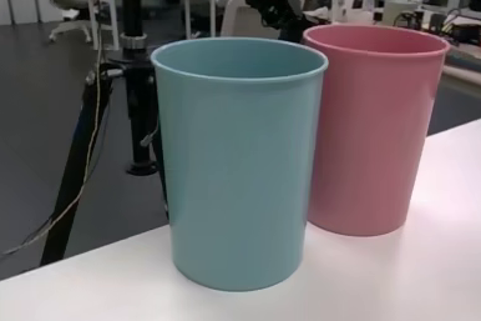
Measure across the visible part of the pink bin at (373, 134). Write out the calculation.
Physical span ~ 26.8 cm
Edge pixels: (362, 237), (377, 25)
Apparent span = sqrt((377 - 362)**2 + (237 - 25)**2) = 213 px
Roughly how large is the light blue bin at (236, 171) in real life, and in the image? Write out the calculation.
Physical span ~ 26.9 cm
Edge pixels: (239, 38), (239, 291)
Apparent span = 291 - 38 = 253 px
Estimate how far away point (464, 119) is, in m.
3.62
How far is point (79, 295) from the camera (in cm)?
49.5
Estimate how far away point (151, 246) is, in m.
0.57
